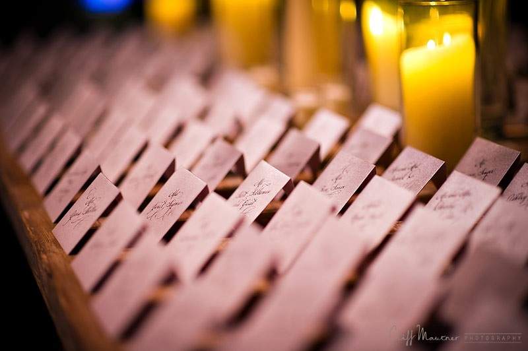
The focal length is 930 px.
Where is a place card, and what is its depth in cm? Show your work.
Position in the image: (131, 286)
Endpoints: (103, 327), (158, 245)
Apparent span = √((158 − 103)² + (327 − 245)²) = 99 px
Real span ≈ 7.5 cm
Depth = focal length × real span / apparent span = 930 × 7.5 / 99 = 70.5 cm
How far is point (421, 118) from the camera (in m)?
1.006
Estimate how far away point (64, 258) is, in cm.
84.2
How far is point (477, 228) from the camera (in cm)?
73.4
